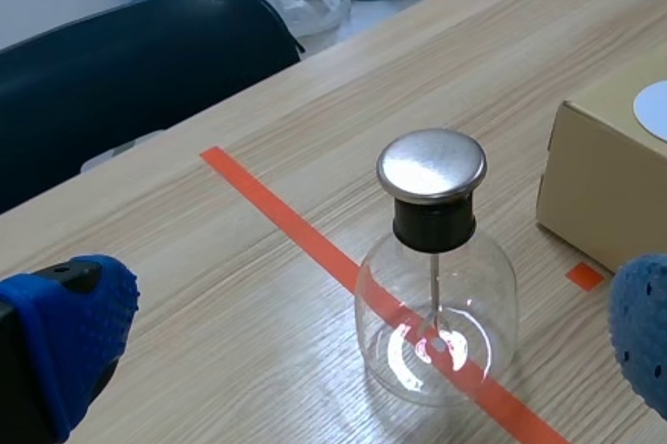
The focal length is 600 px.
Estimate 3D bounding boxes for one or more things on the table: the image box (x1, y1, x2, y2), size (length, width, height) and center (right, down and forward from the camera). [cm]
1. clear glass pump bottle: [355, 129, 518, 406], [8.1, 6.6, 15.3], [5.3, 3.7, 31.5] cm

